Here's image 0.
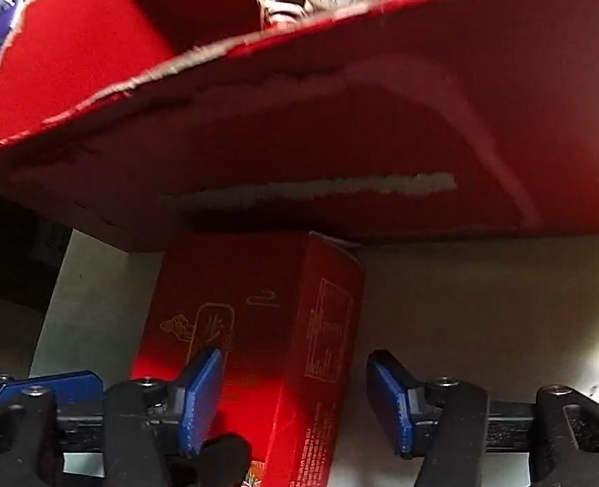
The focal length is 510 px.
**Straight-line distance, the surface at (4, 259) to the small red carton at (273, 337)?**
124.9 cm

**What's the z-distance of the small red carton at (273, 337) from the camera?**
18.0 cm

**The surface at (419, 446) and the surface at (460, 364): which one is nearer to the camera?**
the surface at (419, 446)

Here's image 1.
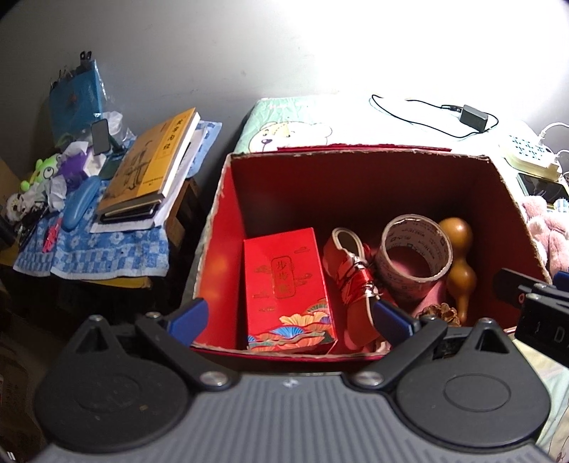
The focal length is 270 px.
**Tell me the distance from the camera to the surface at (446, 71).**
45.9 cm

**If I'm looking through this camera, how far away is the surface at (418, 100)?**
54.1 cm

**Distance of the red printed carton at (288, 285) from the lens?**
26.2 cm

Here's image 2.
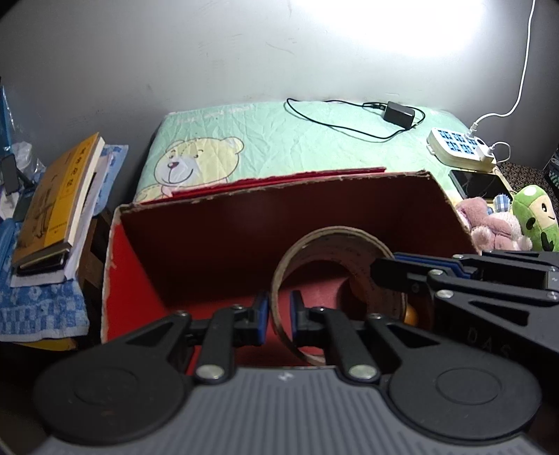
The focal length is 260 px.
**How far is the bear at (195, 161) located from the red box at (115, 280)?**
29.4 cm

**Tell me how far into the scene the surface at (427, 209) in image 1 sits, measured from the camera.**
30.3 cm

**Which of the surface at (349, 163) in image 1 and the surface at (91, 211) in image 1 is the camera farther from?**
the surface at (91, 211) in image 1

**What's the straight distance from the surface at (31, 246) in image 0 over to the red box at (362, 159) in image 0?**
130.3 cm

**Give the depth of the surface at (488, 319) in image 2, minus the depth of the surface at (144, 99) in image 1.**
-51.3 cm

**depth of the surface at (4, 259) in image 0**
117.5 cm

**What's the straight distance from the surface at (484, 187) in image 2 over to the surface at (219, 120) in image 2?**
55.7 cm

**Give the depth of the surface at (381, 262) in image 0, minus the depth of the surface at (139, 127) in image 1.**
-43.0 cm

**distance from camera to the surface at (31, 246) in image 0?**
122.5 cm

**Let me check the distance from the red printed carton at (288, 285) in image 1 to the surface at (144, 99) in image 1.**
66.4 cm

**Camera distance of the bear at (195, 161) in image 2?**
40.5 cm

